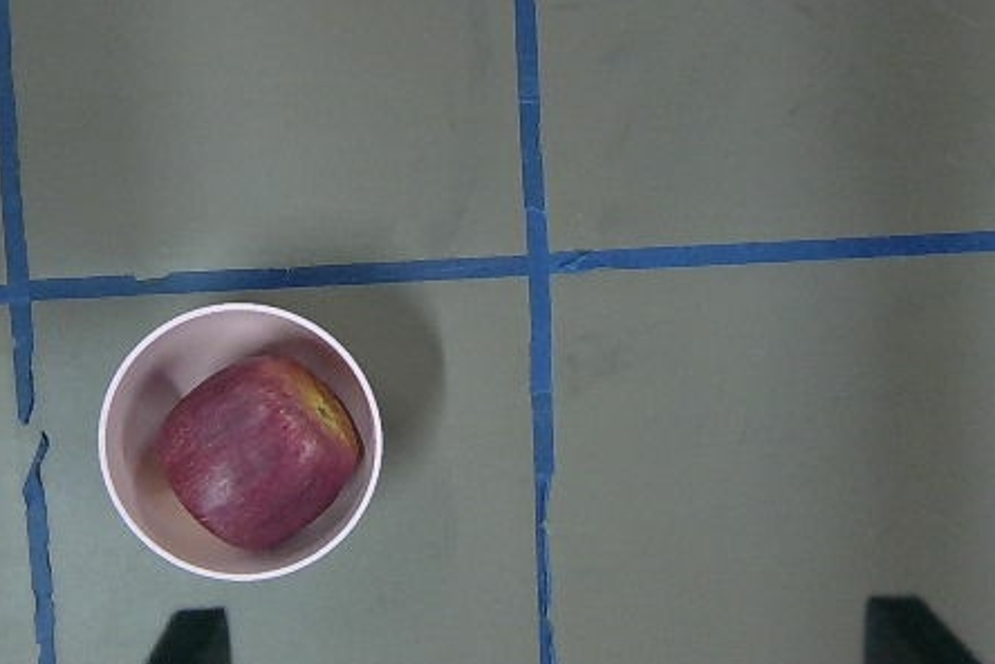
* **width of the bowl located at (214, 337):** 4.9 in
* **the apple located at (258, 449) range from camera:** 17.9 in
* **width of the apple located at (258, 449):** 3.1 in
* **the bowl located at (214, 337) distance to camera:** 19.2 in
